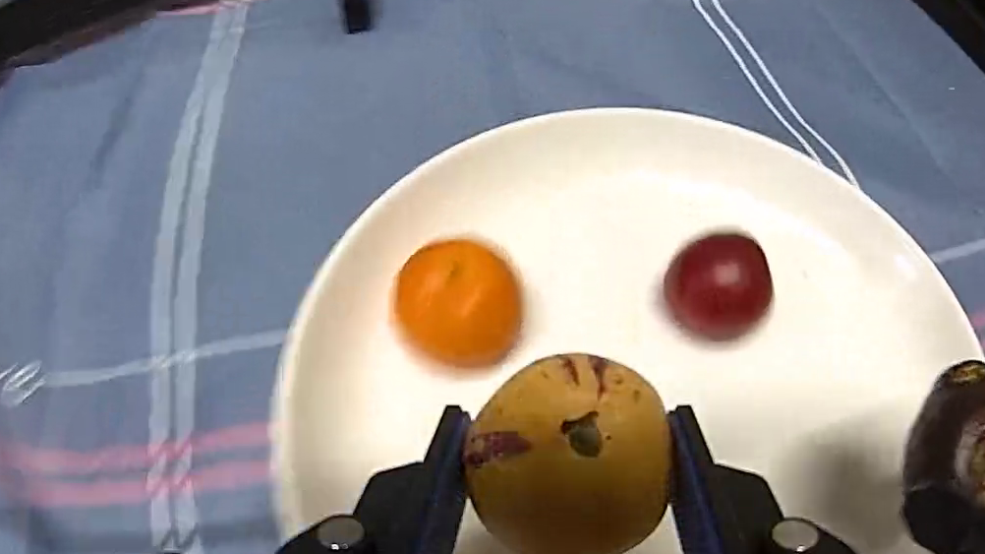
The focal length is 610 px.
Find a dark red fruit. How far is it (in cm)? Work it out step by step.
Position in the image: (715, 282)
Endpoints: (667, 304), (769, 270)
Size in pixels = √((769 - 667)² + (304 - 270)²) = 108 px
True size ≈ 3.9 cm
Distance from the camera = focal length · true size / size in pixels = 610 · 3.9 / 108 = 22.0 cm
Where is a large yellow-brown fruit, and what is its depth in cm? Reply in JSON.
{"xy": [567, 451], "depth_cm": 10.3}
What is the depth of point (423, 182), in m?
0.222
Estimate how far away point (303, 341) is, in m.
0.179
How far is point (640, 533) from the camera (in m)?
0.109
